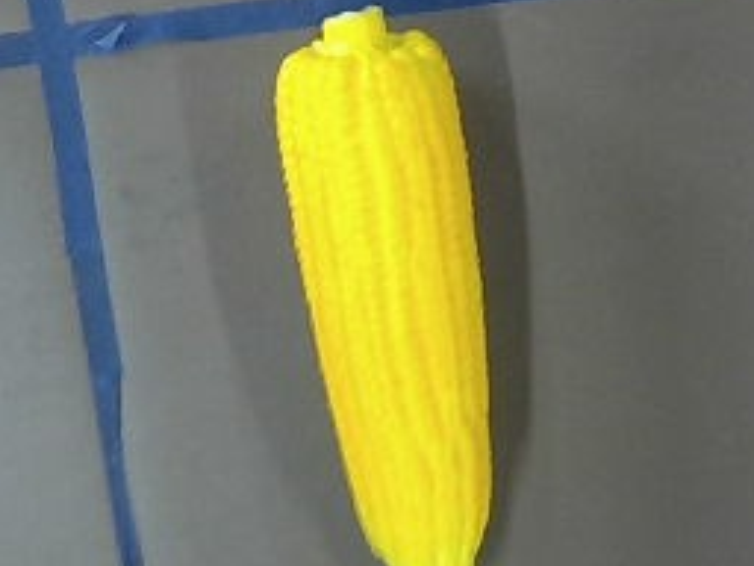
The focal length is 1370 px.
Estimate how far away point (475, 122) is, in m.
0.409
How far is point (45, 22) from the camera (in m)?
0.395
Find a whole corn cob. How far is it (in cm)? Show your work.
Pixel: (369, 131)
Edge pixels: (315, 338), (481, 311)
Apparent span = sqrt((481 - 315)^2 + (338 - 311)^2) = 168 px
Real span: about 4.7 cm
Distance from the camera = focal length * real span / apparent span = 1370 * 4.7 / 168 = 38.3 cm
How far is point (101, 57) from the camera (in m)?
0.398
